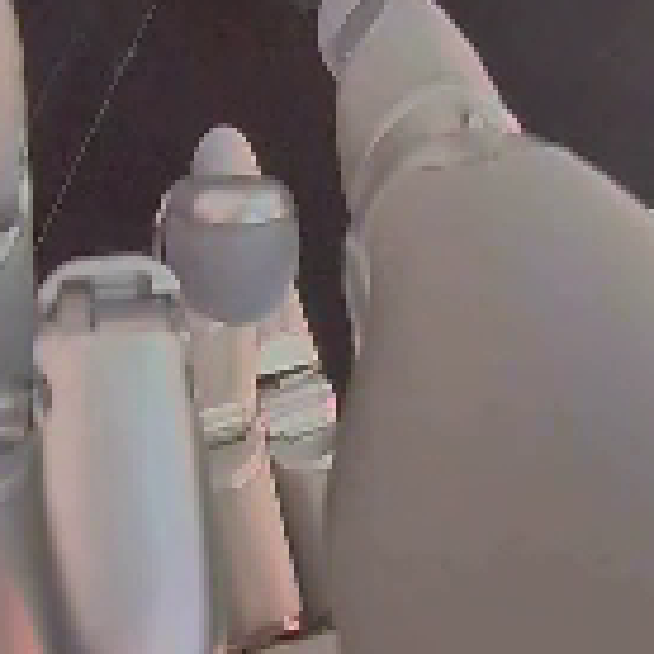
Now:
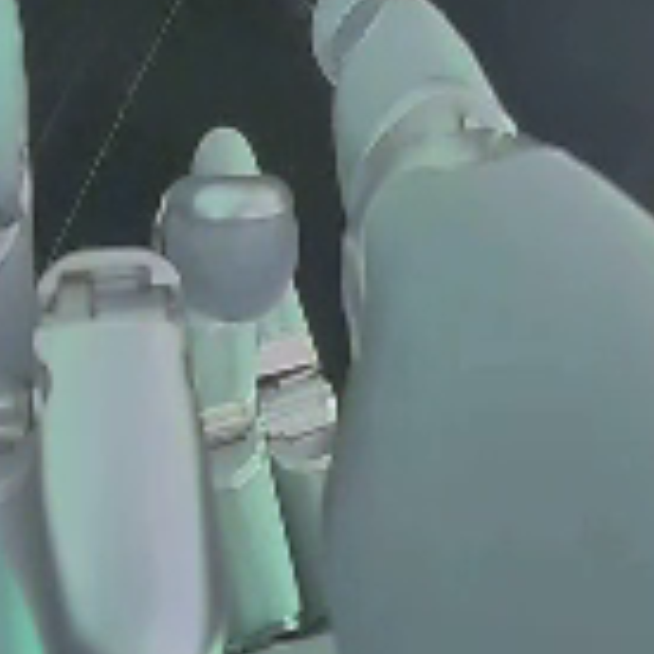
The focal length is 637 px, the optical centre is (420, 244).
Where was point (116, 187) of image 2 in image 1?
[109, 169]
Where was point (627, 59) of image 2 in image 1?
[612, 40]
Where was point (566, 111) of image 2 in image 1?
[552, 91]
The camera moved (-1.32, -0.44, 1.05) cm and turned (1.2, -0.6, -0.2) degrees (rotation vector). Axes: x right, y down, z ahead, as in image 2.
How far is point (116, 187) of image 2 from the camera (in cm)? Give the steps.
Match in image 1: (109, 169)
Lens distortion: too large to triangulate
Depth by eye ~ 76.8 cm
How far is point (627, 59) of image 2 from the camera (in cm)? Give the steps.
Match in image 1: (612, 40)
Lens distortion: too large to triangulate
Depth by eye ~ 112.8 cm
